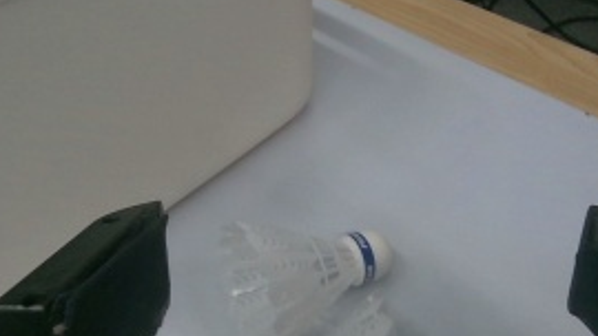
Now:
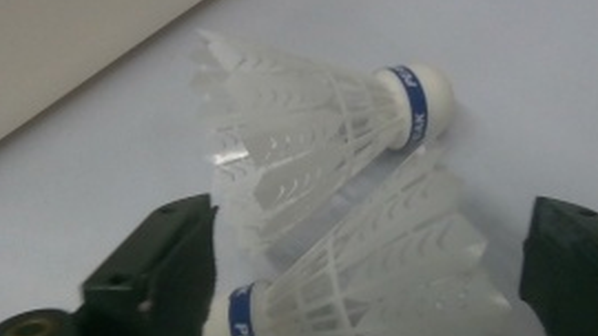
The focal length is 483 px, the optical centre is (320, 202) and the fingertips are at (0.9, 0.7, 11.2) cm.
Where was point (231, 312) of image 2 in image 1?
out of view
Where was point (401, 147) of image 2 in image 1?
[360, 285]
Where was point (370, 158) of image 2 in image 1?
[340, 292]
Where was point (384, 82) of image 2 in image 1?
[346, 244]
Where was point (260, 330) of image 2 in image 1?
out of view
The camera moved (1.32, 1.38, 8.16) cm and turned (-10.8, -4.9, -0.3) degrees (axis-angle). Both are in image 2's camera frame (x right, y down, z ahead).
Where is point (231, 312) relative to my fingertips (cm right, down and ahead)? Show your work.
Match in image 1: out of view, so can't triangulate
Depth ≈ 12.2 cm
Right of the camera = (x - centre x) · depth / focal length = (231 - 320) · 12.2 / 483 = -2.2 cm
Down from the camera = (y - centre y) · depth / focal length = (312 - 202) · 12.2 / 483 = 2.8 cm
Offset = (right, down, depth) - fingertips = (-2.2, 2.8, 12.2) - (0.9, 0.7, 11.2) = (-3.1, 2.1, 1.0) cm
If I closed now, would that point be between the fingertips? no
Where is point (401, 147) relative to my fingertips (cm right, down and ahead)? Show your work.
Match in image 1: (360, 285)
Lens distortion: small
With the camera's turn undone = (360, 285) rotated by (10.8, 4.9, 0.3) degrees = (401, 194)
Disparity in y = 194 - 147 = 47 px
Pixels from centre = 194 - 202 = -8 px
Depth = (focal length · move down - pixels from centre · move ahead) / disparity = (483 · 1.38 - (-8) · 8.16) / 47 = (666.54 - (-65.28)) / 47 = 731.82 / 47 = 15.6 cm
Right of the camera = (x - centre x) · depth / focal length = (401 - 320) · 15.6 / 483 = 2.6 cm
Down from the camera = (y - centre y) · depth / focal length = (147 - 202) · 15.6 / 483 = -1.8 cm
Offset = (right, down, depth) - fingertips = (2.6, -1.8, 15.6) - (0.9, 0.7, 11.2) = (1.7, -2.5, 4.4) cm
If I closed now, would that point be between the fingertips? no
